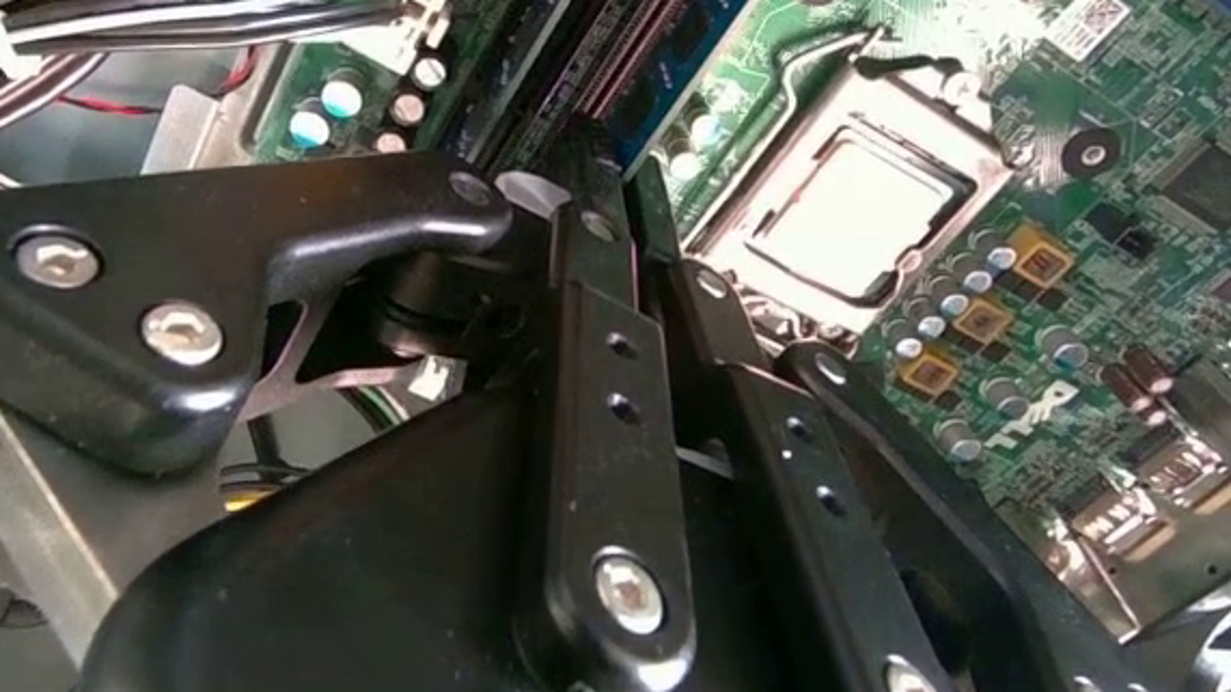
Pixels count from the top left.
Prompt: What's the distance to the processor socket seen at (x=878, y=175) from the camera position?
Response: 17.8 centimetres or so.

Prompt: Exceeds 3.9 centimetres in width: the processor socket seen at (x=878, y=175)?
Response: yep

